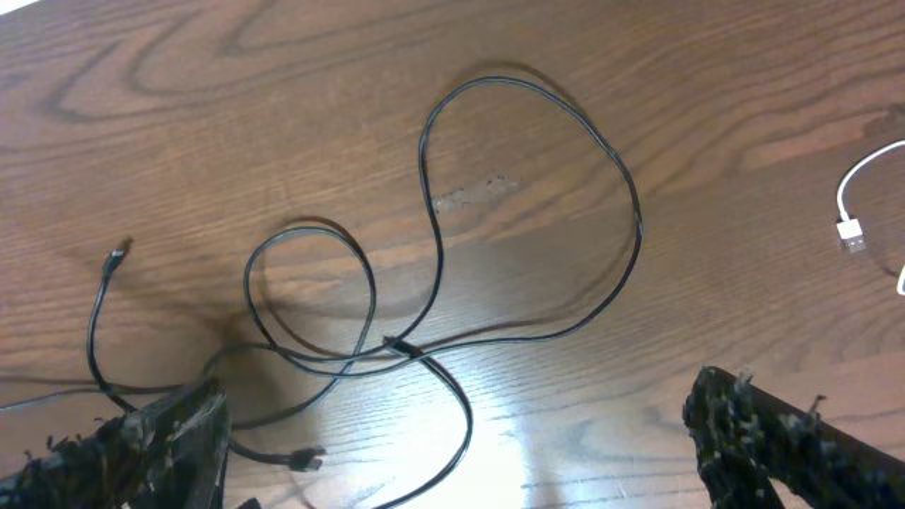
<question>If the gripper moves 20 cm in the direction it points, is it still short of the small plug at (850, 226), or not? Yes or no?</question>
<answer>yes</answer>
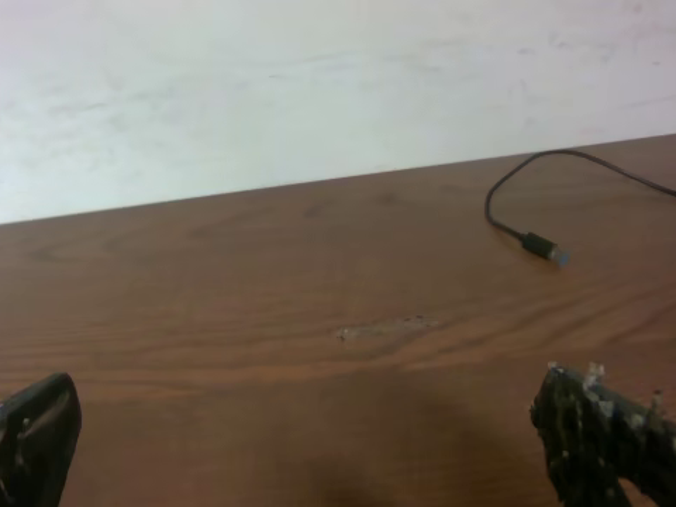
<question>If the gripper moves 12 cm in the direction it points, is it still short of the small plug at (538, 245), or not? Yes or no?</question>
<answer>yes</answer>
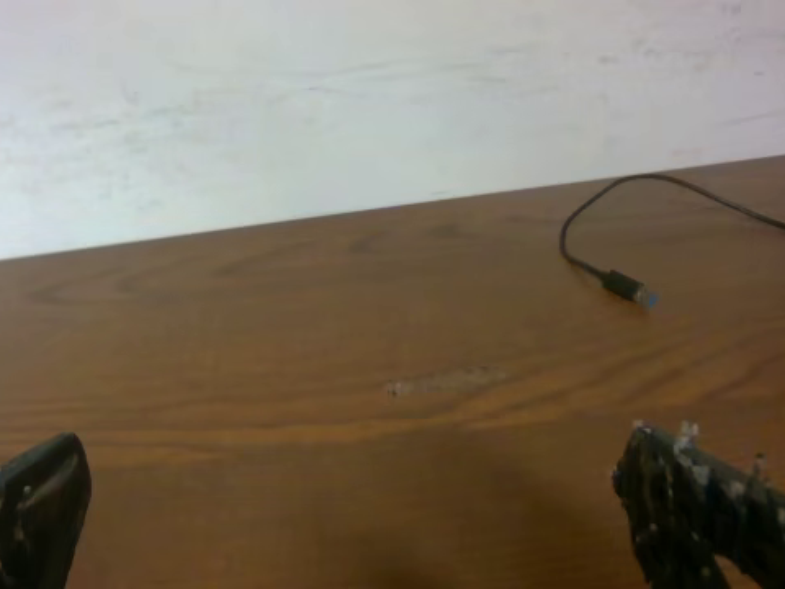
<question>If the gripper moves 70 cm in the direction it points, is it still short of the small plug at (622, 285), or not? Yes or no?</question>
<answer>no</answer>
